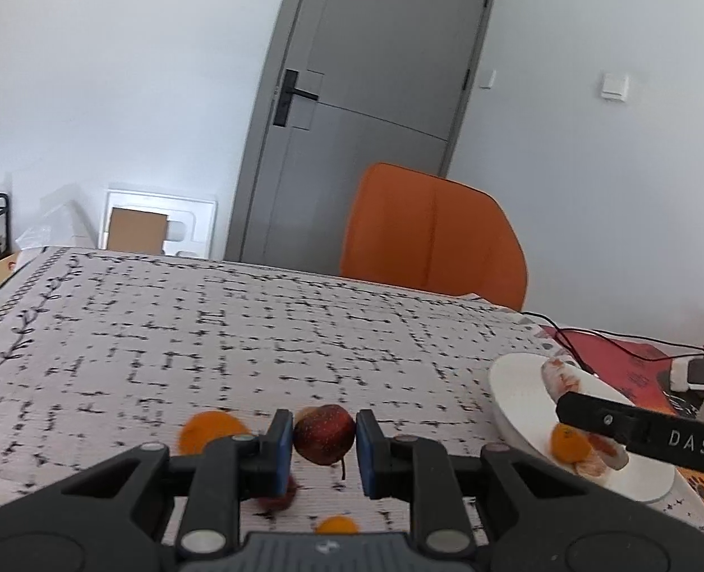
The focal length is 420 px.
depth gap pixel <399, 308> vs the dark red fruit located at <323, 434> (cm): 38.5
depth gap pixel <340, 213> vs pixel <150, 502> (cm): 171.8
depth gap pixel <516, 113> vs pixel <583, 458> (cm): 112.8
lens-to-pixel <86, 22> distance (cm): 115.0
